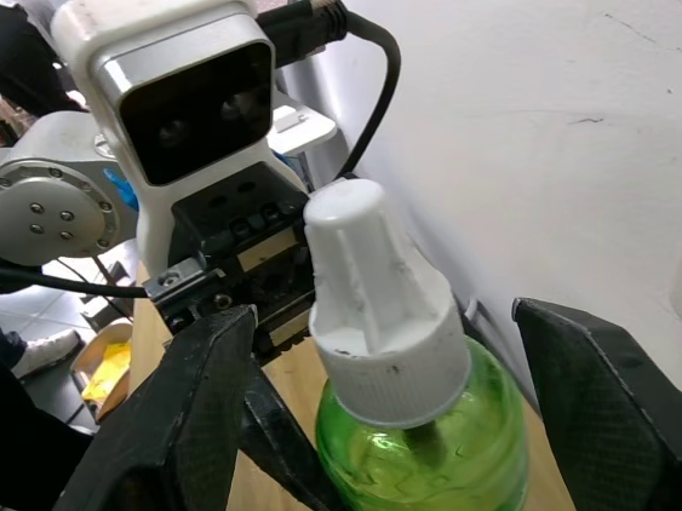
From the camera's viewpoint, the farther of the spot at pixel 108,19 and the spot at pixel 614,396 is the spot at pixel 108,19.
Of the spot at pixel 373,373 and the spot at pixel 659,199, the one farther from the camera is the spot at pixel 659,199.
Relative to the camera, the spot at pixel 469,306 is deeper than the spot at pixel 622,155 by 9.5 in.
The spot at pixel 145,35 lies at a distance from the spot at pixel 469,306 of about 15.7 in.
